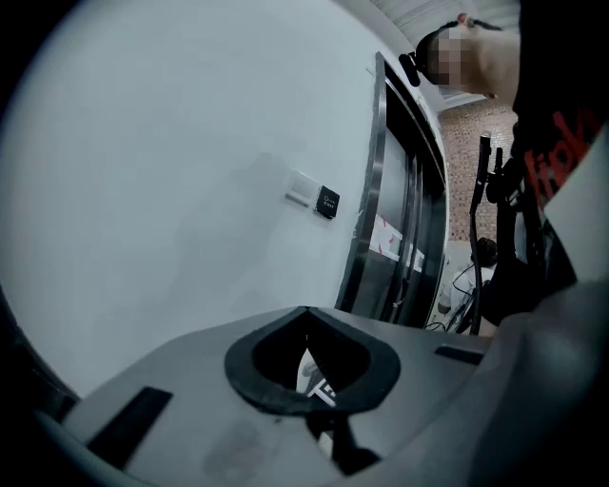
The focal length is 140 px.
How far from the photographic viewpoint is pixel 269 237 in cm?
38.6

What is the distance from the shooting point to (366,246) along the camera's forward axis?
0.534 meters

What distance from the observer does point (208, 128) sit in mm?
269

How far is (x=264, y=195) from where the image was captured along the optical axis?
368 mm

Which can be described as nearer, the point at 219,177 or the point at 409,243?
the point at 219,177

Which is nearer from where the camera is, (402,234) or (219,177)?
(219,177)

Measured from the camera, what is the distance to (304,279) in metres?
0.451

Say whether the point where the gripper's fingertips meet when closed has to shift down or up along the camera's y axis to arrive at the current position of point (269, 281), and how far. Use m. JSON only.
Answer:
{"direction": "down", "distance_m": 0.056}

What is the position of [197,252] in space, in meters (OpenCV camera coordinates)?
(-0.252, 0.024, 0.294)

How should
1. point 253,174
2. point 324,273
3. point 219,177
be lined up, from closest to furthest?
point 219,177 → point 253,174 → point 324,273

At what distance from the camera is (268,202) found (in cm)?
37.7

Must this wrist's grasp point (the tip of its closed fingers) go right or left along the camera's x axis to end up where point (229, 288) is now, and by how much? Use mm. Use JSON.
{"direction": "left", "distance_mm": 201}

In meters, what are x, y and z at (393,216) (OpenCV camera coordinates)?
(0.699, -0.206, 1.014)

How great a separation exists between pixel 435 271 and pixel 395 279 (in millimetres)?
1026

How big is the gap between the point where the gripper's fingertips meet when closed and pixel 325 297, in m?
0.422

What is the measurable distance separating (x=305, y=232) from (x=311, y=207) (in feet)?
0.267

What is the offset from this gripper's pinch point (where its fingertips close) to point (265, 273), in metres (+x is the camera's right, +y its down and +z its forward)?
(-0.115, 0.033, 0.277)

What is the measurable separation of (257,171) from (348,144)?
0.406 metres

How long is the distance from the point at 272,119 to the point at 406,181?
1.328 m

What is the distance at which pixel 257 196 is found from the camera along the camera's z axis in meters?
0.360

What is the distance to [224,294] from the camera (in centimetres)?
33.1

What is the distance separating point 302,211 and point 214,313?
378mm

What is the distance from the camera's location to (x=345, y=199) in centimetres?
51.3

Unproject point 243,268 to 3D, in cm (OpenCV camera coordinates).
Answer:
(-16.0, 6.8, 35.5)

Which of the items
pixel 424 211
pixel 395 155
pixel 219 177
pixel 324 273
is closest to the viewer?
pixel 219 177

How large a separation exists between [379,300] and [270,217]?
3.489ft

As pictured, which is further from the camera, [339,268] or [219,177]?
[339,268]
